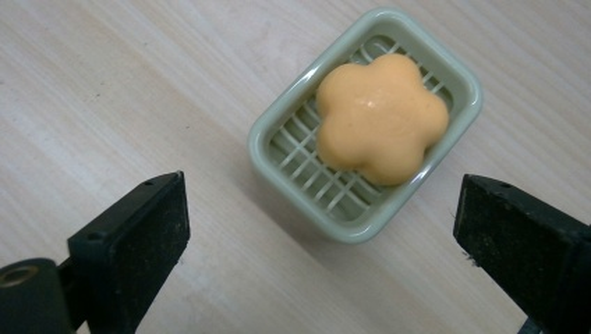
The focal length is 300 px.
Of the two objects, the pale green slatted soap dish near [350, 206] and the orange flower-shaped soap, the one with the shorter real length is the orange flower-shaped soap.
For the orange flower-shaped soap versus the pale green slatted soap dish near [350, 206] in the camera frame, the vertical direction is up.
To sit at the horizontal centre of the frame, the orange flower-shaped soap should move left.
